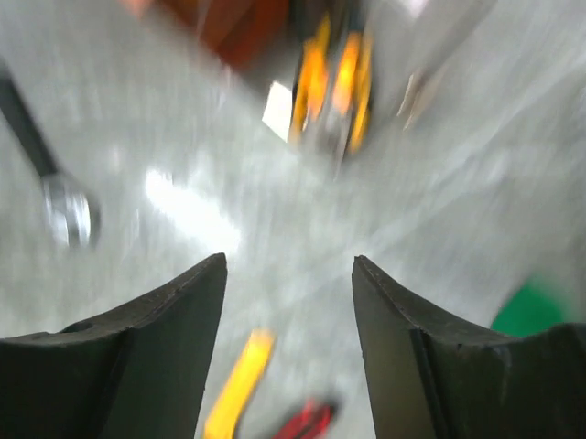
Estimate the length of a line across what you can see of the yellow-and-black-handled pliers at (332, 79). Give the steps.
Actual size ≈ 6.0 cm
Endpoints: (295, 79), (371, 81)
Size in the image = √((371 − 295)² + (81 − 79)²) = 76 px
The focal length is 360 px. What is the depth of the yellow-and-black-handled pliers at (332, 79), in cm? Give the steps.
Distance = focal length × actual size ÷ size in the image = 360 × 6.0 ÷ 76 = 28.4 cm
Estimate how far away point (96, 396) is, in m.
0.06
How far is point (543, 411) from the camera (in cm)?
3.7
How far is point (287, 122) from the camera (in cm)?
30.7
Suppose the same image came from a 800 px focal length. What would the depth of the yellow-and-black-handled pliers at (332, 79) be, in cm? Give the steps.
Distance = focal length × actual size ÷ size in the image = 800 × 6.0 ÷ 76 = 63.2 cm
